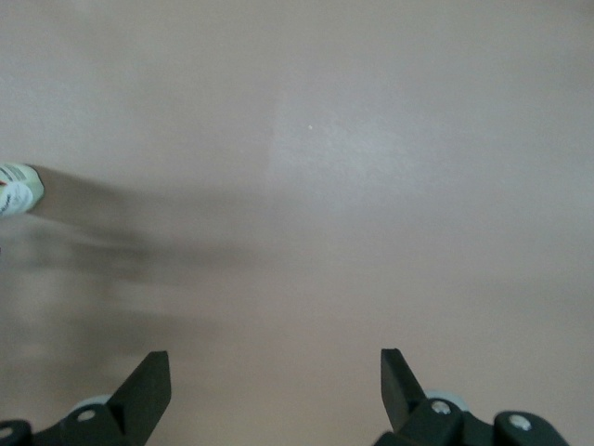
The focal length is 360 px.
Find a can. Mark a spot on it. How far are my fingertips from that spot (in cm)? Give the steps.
Where the fingertips would meet: pixel (275, 355), depth ≈ 16.4 cm
Can: pixel (18, 186), depth ≈ 46.4 cm
Ahead = object depth - fingertip depth = 46.4 - 16.4 = 30.0 cm
Right of the fingertips ≈ -35.6 cm
Down from the fingertips ≈ -11.0 cm
Straight-line distance = √(ahead² + right² + down²) = √(30.0² + (-35.6)² + (-11.0)²) = 47.8 cm
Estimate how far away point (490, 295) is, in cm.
58.9
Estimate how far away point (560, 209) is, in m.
0.573
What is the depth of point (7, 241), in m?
0.537
